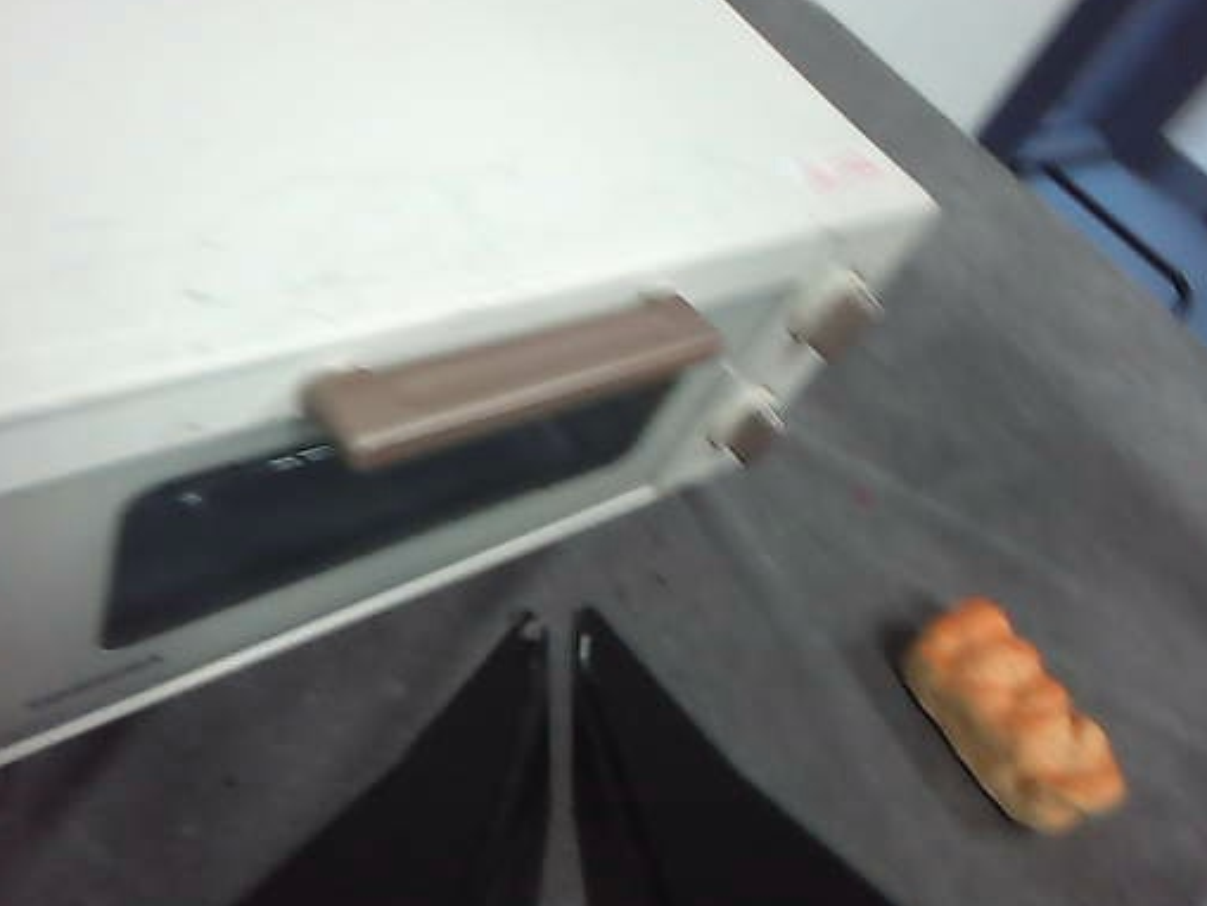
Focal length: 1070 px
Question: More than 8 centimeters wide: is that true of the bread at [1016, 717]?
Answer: no

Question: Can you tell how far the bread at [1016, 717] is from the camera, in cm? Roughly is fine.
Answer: ~48 centimeters

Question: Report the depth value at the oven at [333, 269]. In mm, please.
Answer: ~284 millimeters

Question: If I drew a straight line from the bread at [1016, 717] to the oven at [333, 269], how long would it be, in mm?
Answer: ~376 millimeters

